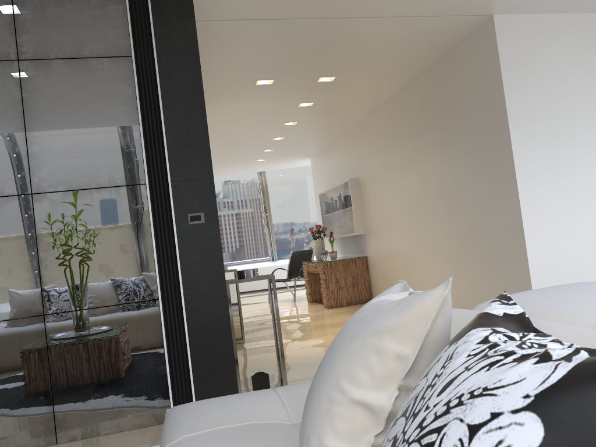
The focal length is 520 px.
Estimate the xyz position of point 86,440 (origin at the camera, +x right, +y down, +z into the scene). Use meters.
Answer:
(-1.34, 1.37, 3.26)

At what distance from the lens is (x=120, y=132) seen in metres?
3.45

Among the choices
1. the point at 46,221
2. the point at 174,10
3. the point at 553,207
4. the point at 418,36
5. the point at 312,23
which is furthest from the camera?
the point at 418,36

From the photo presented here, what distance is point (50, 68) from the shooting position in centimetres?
338

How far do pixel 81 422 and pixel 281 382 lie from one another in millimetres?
1320

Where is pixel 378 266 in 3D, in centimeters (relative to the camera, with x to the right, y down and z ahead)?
(125, 66, 799)

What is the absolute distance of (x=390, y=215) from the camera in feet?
24.0

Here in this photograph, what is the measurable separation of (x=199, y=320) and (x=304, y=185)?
33.2 feet

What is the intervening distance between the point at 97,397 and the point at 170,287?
82cm

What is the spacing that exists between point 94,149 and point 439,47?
3.63 m

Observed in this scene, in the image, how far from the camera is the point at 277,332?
3646 millimetres

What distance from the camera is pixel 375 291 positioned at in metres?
8.25

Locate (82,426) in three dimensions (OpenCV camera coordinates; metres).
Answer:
(-1.37, 1.29, 3.28)

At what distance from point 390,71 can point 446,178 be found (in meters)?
1.38

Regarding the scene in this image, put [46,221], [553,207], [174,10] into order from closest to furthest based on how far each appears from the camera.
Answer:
1. [46,221]
2. [174,10]
3. [553,207]

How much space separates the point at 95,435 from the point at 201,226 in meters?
1.49

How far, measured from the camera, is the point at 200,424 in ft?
5.89

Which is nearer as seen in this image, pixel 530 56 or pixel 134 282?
pixel 134 282

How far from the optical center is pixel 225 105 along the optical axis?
6.42 metres

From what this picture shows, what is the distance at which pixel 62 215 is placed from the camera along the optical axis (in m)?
3.34

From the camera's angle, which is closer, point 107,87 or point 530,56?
point 107,87

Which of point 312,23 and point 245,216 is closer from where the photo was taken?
point 312,23

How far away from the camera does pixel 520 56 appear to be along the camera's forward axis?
4.67m
